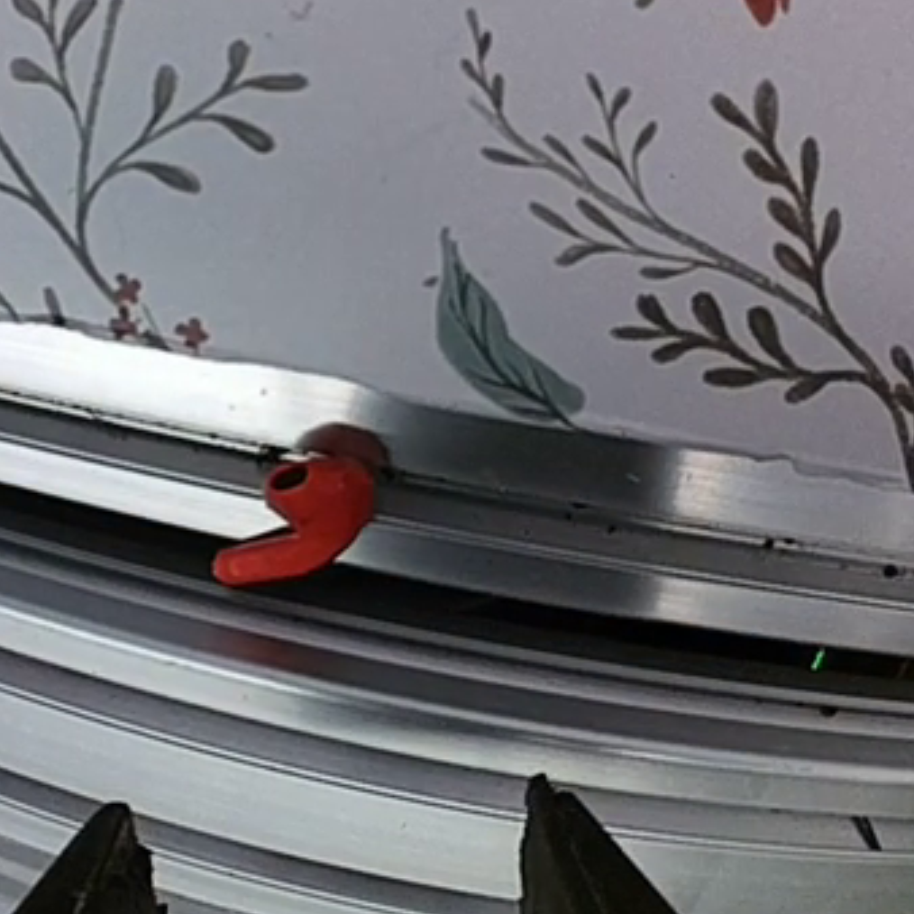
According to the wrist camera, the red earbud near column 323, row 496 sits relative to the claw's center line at 1.5 cm up.
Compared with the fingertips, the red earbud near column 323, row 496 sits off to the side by 0.1 cm left.
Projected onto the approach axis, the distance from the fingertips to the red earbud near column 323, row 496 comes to 4.9 cm.
